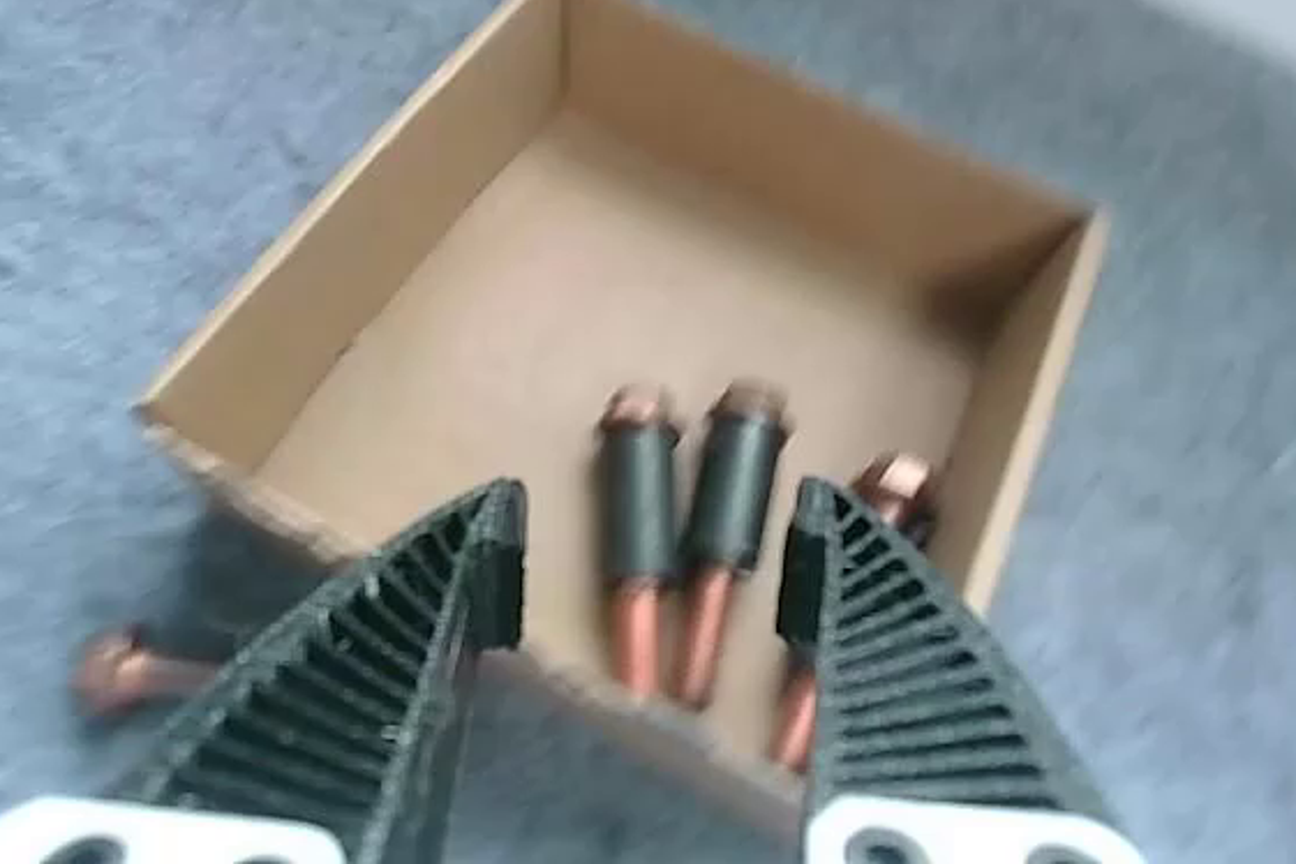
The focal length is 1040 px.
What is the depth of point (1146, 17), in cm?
36.3
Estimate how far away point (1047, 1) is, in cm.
36.2
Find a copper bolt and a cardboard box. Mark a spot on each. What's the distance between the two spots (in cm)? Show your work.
Copper bolt: pixel (118, 678), depth: about 20.1 cm
Cardboard box: pixel (608, 199), depth: about 28.9 cm
Gap across the image: about 13.8 cm
Depth gap = 28.9 - 20.1 = 8.8 cm
Distance = sqrt(gap across the image^2 + depth gap^2) = sqrt(13.8^2 + 8.8^2) = 16.4 cm
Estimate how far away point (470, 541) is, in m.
0.112
